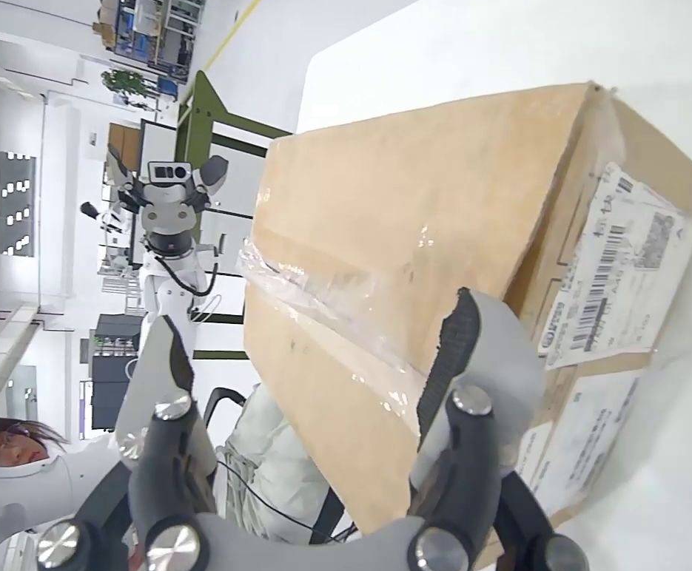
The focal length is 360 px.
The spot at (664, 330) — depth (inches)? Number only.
8.6

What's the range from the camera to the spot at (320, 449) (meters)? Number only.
0.245

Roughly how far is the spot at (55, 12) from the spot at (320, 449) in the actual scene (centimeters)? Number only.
640.3

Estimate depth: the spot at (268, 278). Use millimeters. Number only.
335

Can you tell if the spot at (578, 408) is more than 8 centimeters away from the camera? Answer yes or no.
Yes

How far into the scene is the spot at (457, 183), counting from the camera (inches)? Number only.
6.2

